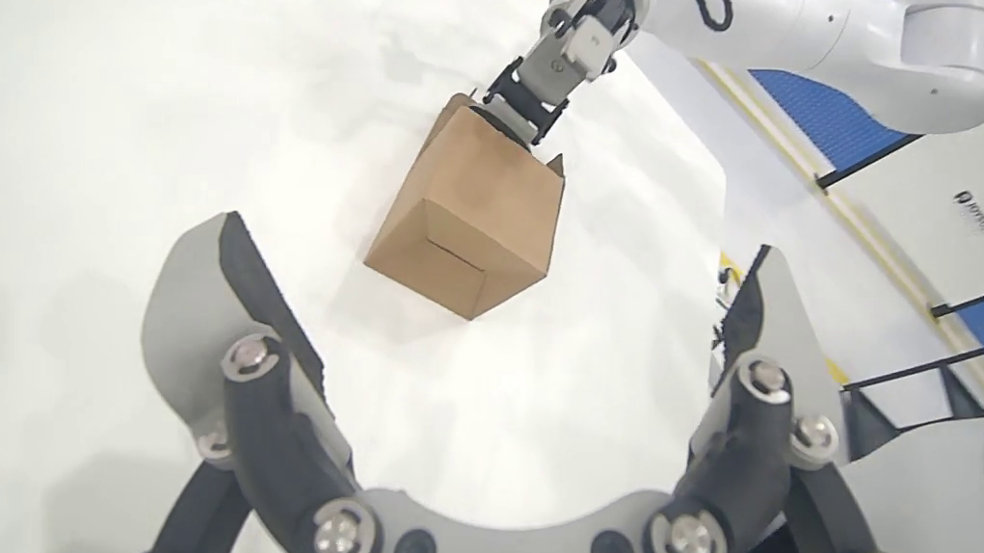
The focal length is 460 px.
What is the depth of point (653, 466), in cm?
35.0
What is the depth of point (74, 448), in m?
0.164
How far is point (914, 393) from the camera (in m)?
2.158
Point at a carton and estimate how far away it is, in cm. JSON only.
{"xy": [471, 212], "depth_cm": 24.1}
